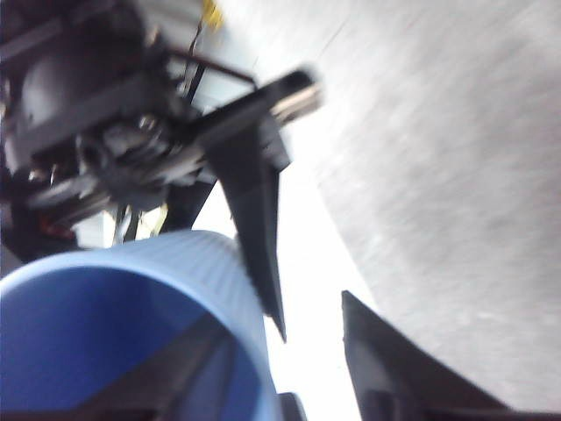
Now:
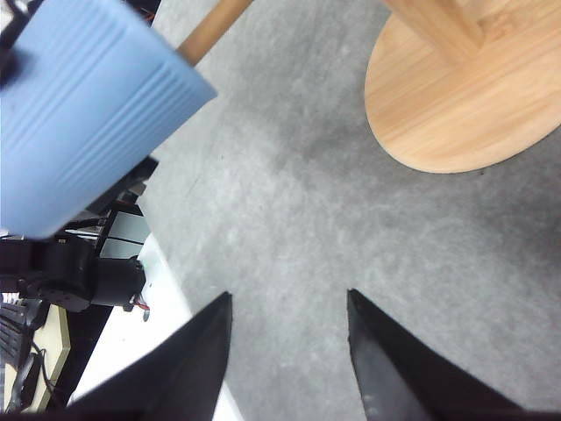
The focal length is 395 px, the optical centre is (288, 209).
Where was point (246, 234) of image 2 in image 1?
[425, 118]
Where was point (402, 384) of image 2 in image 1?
on the gripper
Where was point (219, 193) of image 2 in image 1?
[377, 53]
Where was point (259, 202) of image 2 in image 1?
[457, 70]
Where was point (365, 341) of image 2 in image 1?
on the gripper
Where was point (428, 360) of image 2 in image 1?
on the gripper
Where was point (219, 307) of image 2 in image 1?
on the gripper
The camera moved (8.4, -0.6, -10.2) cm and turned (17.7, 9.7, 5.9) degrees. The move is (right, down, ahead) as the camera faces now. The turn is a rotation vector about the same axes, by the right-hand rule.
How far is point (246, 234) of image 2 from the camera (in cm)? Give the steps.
In image 1: (425, 118)
Lens distortion: small
Corrected for the turn = (425, 118) rotated by (-17.7, -9.7, -5.9) degrees = (348, 234)
Parallax in x = 348 - 246 = 102 px
Pixels from centre = 348 - 288 = 60 px
Depth = (focal length * move right - pixels from centre * move ahead) / parallax = (395 * 8.4 - 60 * (-10.2)) / 102 = (3318 - (-612)) / 102 = 3930 / 102 = 38.5 cm
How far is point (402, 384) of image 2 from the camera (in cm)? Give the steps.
In image 1: it moves with the camera, so can't triangulate
Depth by eye ≈ 7.7 cm
